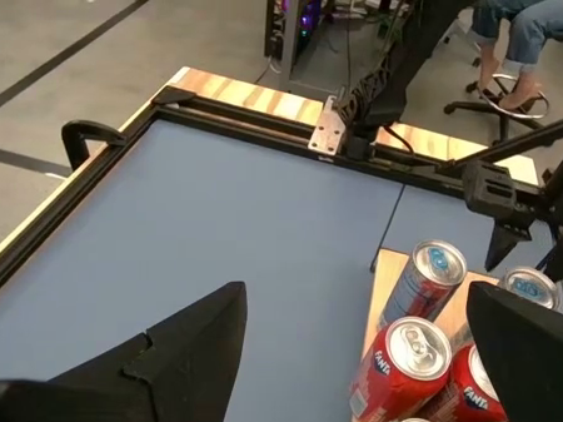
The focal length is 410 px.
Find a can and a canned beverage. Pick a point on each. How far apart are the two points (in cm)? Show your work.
Can: pixel (434, 271), depth ≈ 36.9 cm
Canned beverage: pixel (400, 376), depth ≈ 31.6 cm
Difference across the image ≈ 8.7 cm
Depth difference = 36.9 - 31.6 = 5.3 cm
Distance = sqrt(difference across the image^2 + depth difference^2) = sqrt(8.7^2 + 5.3^2) = 10.2 cm
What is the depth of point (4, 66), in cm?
204.6
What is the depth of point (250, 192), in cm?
66.0
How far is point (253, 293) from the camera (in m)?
0.534
